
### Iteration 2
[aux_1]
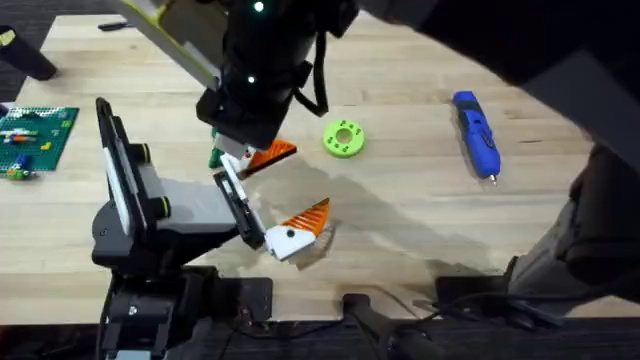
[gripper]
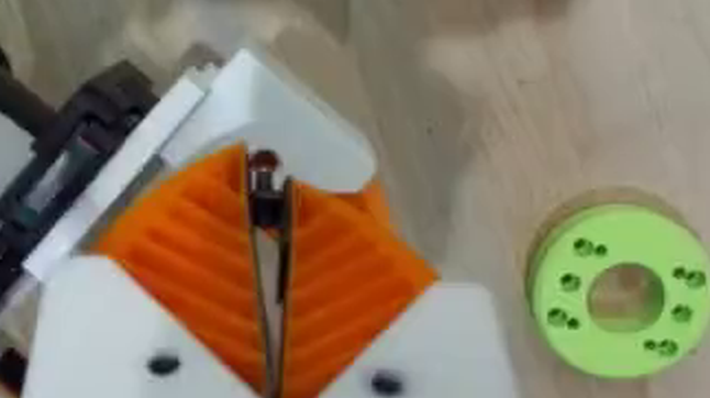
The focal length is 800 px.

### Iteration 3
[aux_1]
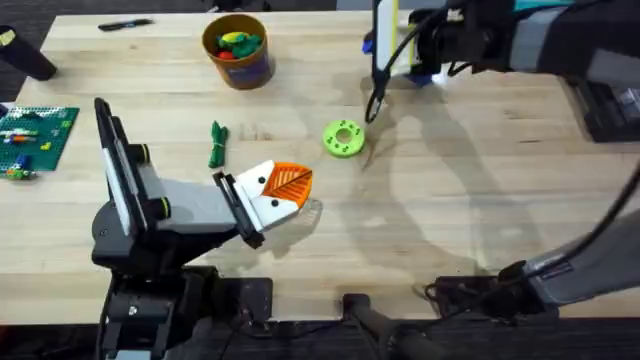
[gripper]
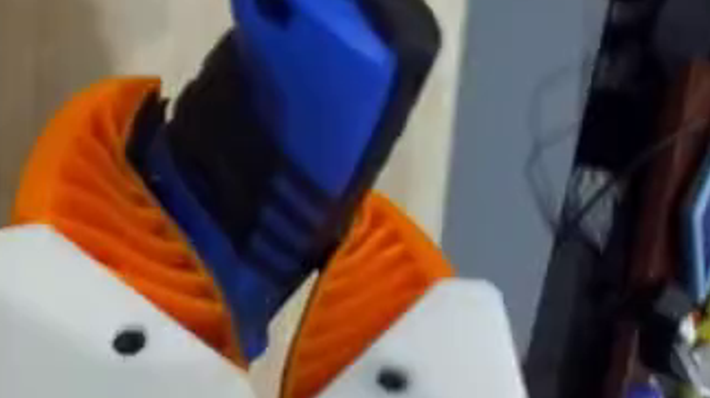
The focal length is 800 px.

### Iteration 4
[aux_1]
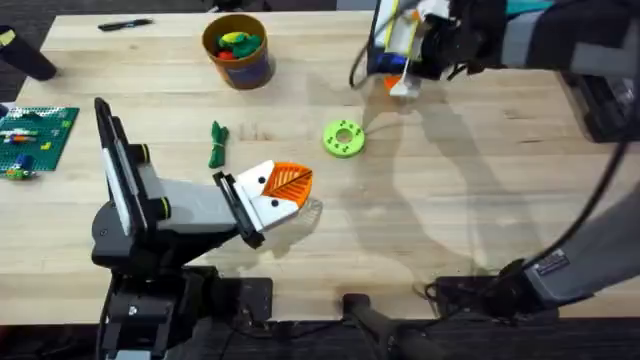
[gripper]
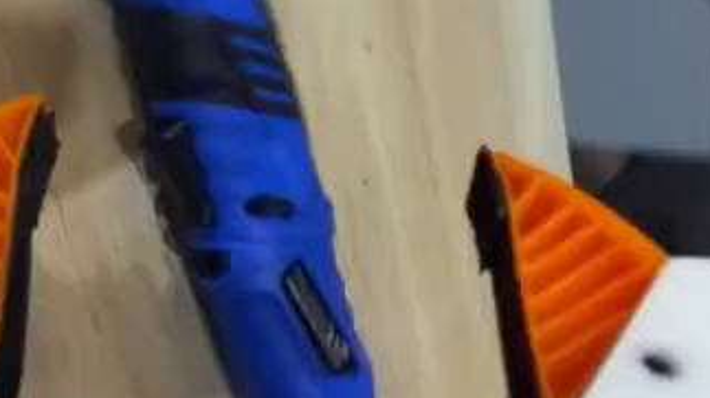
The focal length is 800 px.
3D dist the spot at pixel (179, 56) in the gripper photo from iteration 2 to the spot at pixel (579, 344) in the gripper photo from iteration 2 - 24.9 centimetres.
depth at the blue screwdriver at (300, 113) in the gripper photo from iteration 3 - 14.9 centimetres.
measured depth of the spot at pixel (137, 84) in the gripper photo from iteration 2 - 22.5 centimetres.
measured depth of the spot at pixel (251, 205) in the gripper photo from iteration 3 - 16.2 centimetres.
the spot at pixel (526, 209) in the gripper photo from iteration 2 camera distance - 42.6 centimetres.
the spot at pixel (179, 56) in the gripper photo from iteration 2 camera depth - 39.7 centimetres.
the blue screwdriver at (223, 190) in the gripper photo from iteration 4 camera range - 23.7 centimetres.
